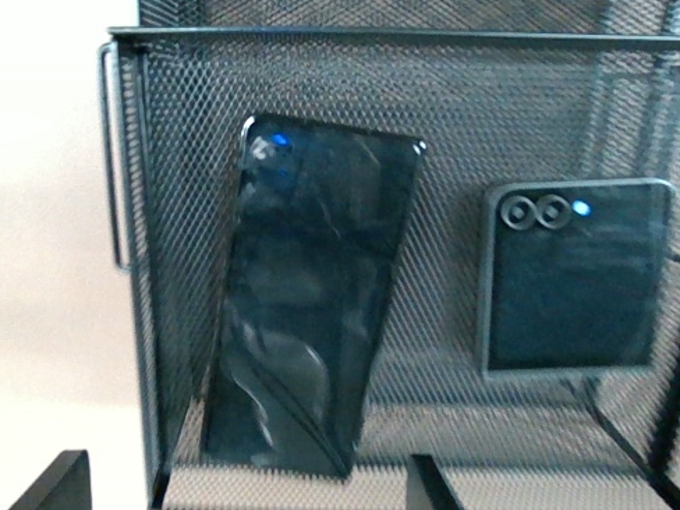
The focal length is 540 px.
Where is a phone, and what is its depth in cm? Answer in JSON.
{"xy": [574, 248], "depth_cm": 21.2}
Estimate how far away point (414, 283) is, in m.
0.256
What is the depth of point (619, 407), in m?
0.284
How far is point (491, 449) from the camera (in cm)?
27.7
